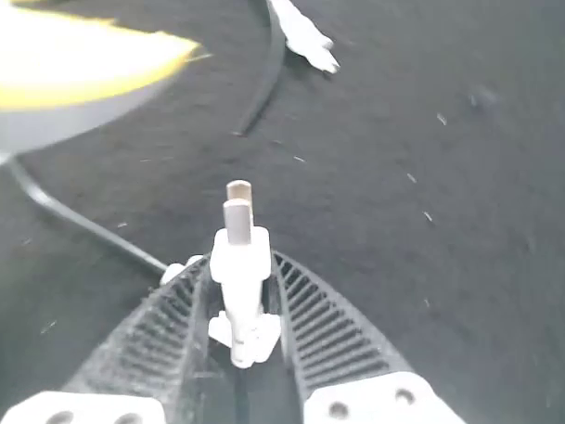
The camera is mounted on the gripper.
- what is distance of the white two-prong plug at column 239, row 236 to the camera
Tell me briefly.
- From the lens, the white two-prong plug at column 239, row 236 is about 115 millimeters away.
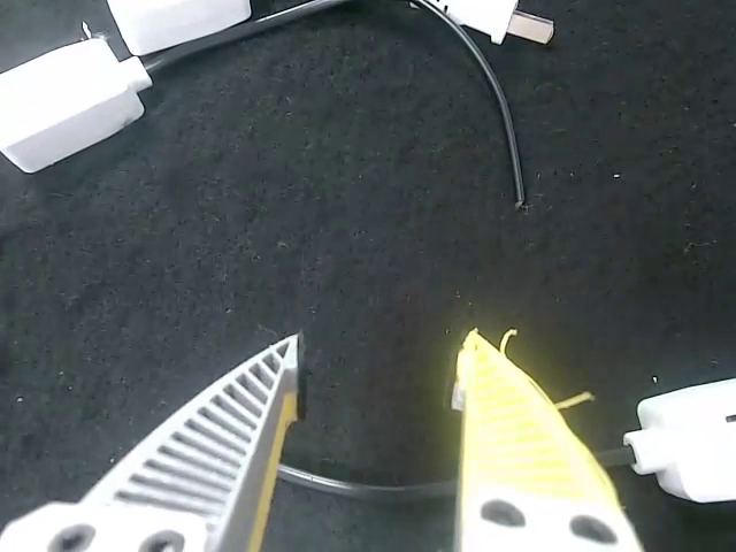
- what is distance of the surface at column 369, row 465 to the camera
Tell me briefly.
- From the lens, the surface at column 369, row 465 is about 160 millimeters away.
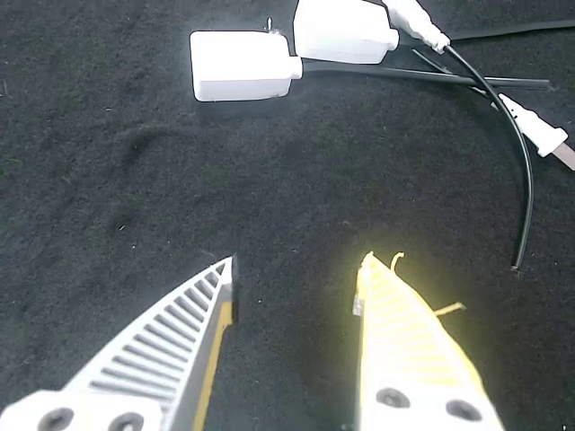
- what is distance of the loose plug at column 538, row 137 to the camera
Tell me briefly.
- From the lens, the loose plug at column 538, row 137 is about 204 millimeters away.
